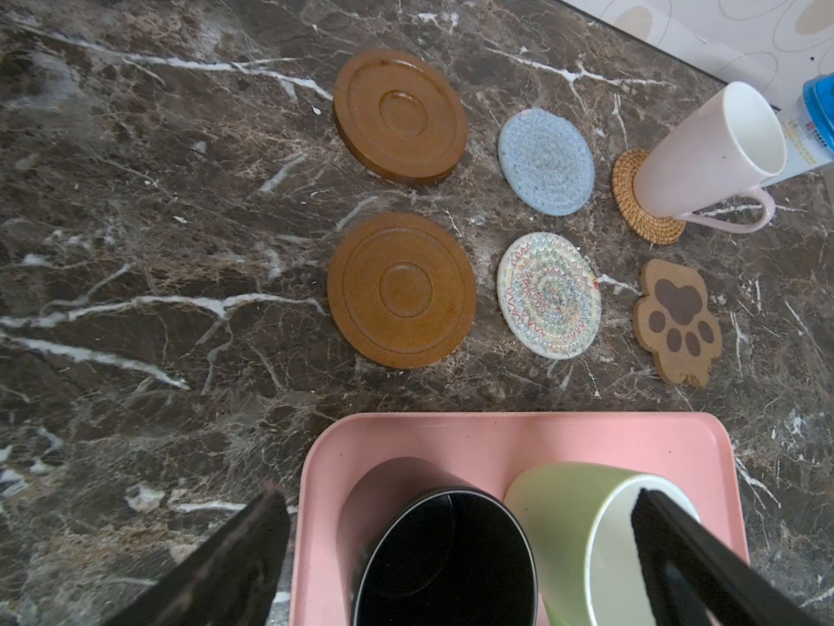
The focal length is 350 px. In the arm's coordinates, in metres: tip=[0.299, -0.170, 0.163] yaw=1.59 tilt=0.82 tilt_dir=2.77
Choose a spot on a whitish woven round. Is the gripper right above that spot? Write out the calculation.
Whitish woven round: pixel (548, 295)
Going straight down, the gripper lands at: (375, 458)
Error right in the picture ≈ 0.139 m
Error up in the picture ≈ 0.118 m
Picture right, in the arm's axes = (cos(yaw), sin(yaw)) = (cos(1.59), sin(1.59)) = (-0.019, 1.000)
Picture up, in the arm's axes = (-sin(yaw), cos(yaw)) = (-1.000, -0.019)
Move = error right × picture right + error up × picture up = 0.139 × (-0.019, 1.000) + 0.118 × (-1.000, -0.019) = (-0.121, 0.137) m
Goal = tip + move = (0.299, -0.170) + (-0.121, 0.137) = (0.178, -0.033) m
Length of the move = √((-0.121)² + 0.137²) = 0.183 m
Lined up (within 0.02 m)? 0.183 ≥ 0.02, so no
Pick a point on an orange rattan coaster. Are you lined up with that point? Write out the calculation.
Orange rattan coaster: pixel (629, 203)
Going straight down, the gripper lands at: (375, 458)
Error right in the picture ≈ 0.248 m
Error up in the picture ≈ 0.225 m
Picture right, in the arm's axes = (cos(yaw), sin(yaw)) = (cos(1.59), sin(1.59)) = (-0.019, 1.000)
Picture up, in the arm's axes = (-sin(yaw), cos(yaw)) = (-1.000, -0.019)
Move = error right × picture right + error up × picture up = 0.248 × (-0.019, 1.000) + 0.225 × (-1.000, -0.019) = (-0.230, 0.244) m
Goal = tip + move = (0.299, -0.170) + (-0.230, 0.244) = (0.069, 0.074) m
Length of the move = √((-0.230)² + 0.244²) = 0.335 m
Lined up (within 0.02 m)? 0.335 ≥ 0.02, so no
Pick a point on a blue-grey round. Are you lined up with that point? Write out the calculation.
Blue-grey round: pixel (546, 162)
Going straight down, the gripper lands at: (375, 458)
Error right in the picture ≈ 0.145 m
Error up in the picture ≈ 0.242 m
Picture right, in the arm's axes = (cos(yaw), sin(yaw)) = (cos(1.59), sin(1.59)) = (-0.019, 1.000)
Picture up, in the arm's axes = (-sin(yaw), cos(yaw)) = (-1.000, -0.019)
Move = error right × picture right + error up × picture up = 0.145 × (-0.019, 1.000) + 0.242 × (-1.000, -0.019) = (-0.245, 0.140) m
Goal = tip + move = (0.299, -0.170) + (-0.245, 0.140) = (0.054, -0.030) m
Length of the move = √((-0.245)² + 0.140²) = 0.282 m
Lined up (within 0.02 m)? 0.282 ≥ 0.02, so no
